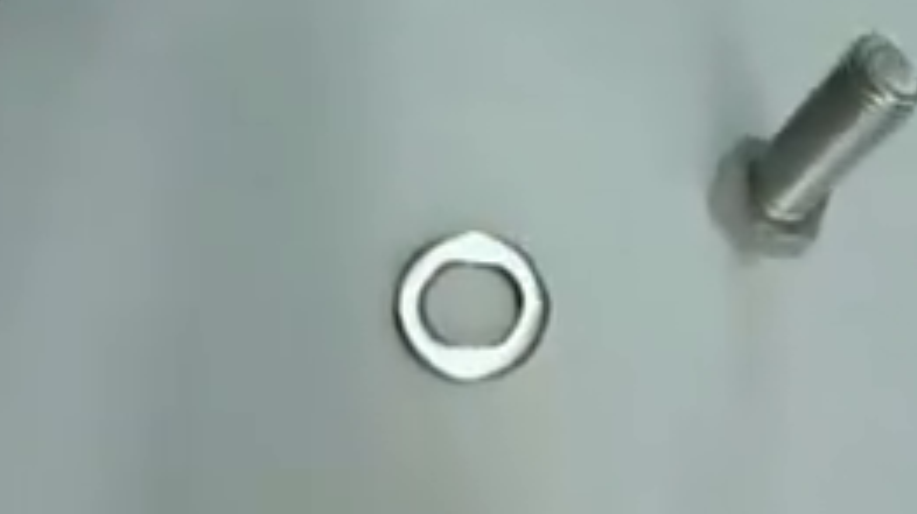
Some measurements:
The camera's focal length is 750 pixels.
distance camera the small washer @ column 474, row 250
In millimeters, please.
174 mm
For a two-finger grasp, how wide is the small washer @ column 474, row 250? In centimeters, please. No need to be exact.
3 cm
